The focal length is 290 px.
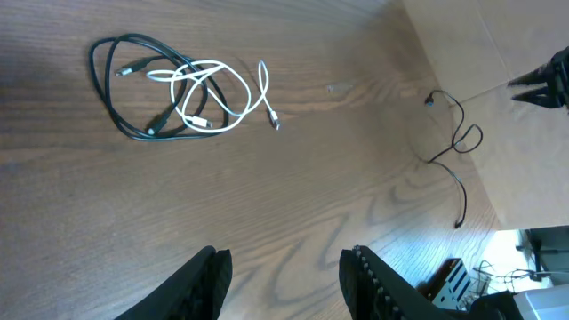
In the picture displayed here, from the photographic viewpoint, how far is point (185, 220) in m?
0.33

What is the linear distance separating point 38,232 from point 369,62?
26.05 inches

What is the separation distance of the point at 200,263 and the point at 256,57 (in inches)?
17.08

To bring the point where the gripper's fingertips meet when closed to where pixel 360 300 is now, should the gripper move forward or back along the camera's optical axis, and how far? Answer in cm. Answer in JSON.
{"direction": "back", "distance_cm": 3.1}

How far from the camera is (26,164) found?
0.26 m

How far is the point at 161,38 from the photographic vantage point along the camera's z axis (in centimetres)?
37.1

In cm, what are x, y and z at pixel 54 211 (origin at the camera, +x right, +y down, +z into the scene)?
(-21.0, 4.6, 25.9)

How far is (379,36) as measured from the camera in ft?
2.45

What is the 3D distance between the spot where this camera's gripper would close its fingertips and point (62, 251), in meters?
0.26

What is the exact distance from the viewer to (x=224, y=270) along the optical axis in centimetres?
7.5

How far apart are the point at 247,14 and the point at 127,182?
33.5cm

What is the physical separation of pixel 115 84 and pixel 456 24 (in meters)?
0.92

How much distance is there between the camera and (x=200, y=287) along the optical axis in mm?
66

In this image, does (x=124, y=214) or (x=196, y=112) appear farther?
(x=196, y=112)

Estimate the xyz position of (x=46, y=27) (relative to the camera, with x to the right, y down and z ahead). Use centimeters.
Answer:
(-24.9, -13.8, 29.7)

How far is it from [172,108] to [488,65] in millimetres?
866

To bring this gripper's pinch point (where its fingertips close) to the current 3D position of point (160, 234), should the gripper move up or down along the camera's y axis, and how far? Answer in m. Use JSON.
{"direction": "down", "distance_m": 0.045}

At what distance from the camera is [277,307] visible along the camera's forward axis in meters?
0.36

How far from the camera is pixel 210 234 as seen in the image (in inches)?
13.28

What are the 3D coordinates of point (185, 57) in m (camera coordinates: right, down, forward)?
(-0.135, -0.137, 0.383)

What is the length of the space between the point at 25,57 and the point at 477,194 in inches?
39.45

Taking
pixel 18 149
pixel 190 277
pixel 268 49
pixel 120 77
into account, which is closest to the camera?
pixel 190 277

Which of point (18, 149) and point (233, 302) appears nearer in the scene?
point (18, 149)

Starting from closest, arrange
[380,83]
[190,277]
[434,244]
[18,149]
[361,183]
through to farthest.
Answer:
[190,277] < [18,149] < [361,183] < [434,244] < [380,83]

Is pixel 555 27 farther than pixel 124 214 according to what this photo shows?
Yes

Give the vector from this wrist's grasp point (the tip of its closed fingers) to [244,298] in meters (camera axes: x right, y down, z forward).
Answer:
(-0.050, 0.129, 0.244)

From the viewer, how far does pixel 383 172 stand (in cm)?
58.0
